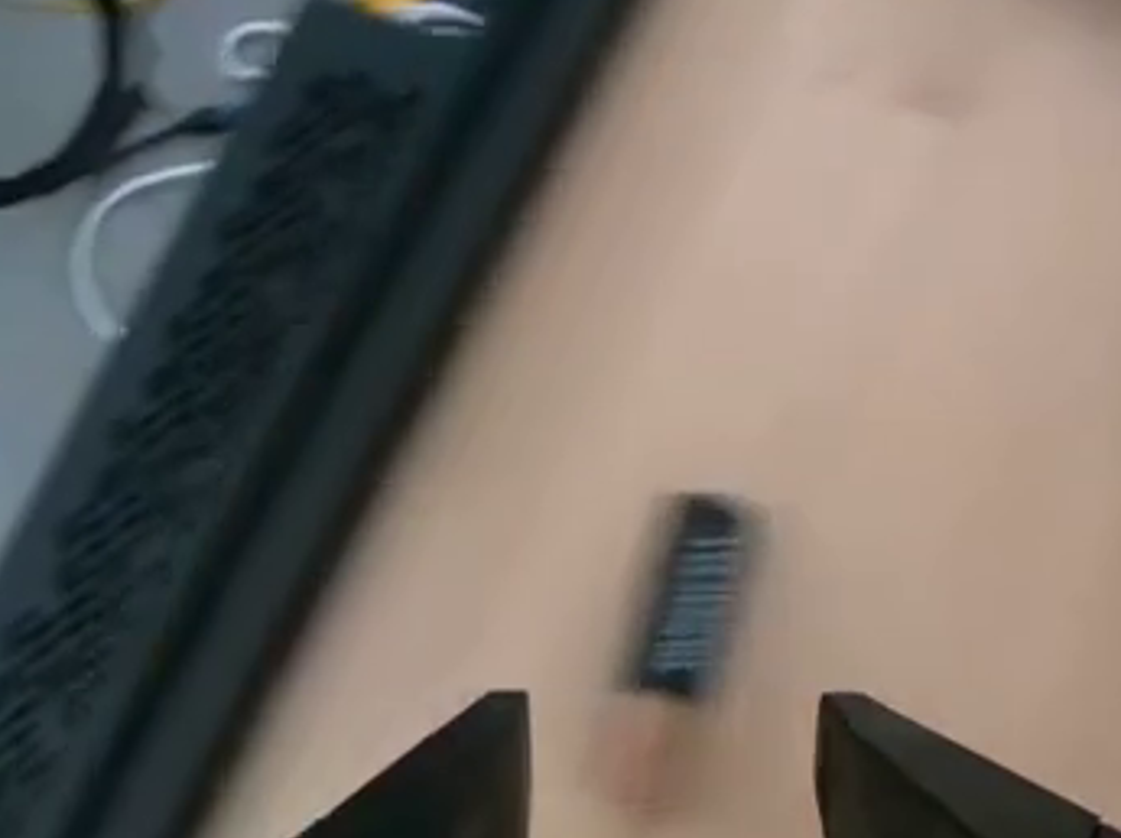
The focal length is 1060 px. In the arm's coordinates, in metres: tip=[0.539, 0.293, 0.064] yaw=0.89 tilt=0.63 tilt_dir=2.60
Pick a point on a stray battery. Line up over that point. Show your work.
Stray battery: pixel (690, 596)
Spot straight below the gripper: (701, 772)
Gap right in the image ≈ 0.000 m
Gap up in the image ≈ 0.024 m
Image right, in the arm's axes = (cos(yaw), sin(yaw)) = (cos(0.89), sin(0.89)) = (0.629, 0.777)
Image up, in the arm's axes = (-sin(yaw), cos(yaw)) = (-0.777, 0.629)
Move = gap right × image right + gap up × image up = 0.000 × (0.629, 0.777) + 0.024 × (-0.777, 0.629) = (-0.019, 0.015) m
Target = tip + move = (0.539, 0.293) + (-0.019, 0.015) = (0.520, 0.308) m
Length of the move = √((-0.019)² + 0.015²) = 0.024 m
Lined up before moving (within 0.02 m)? 0.024 ≥ 0.02, so no
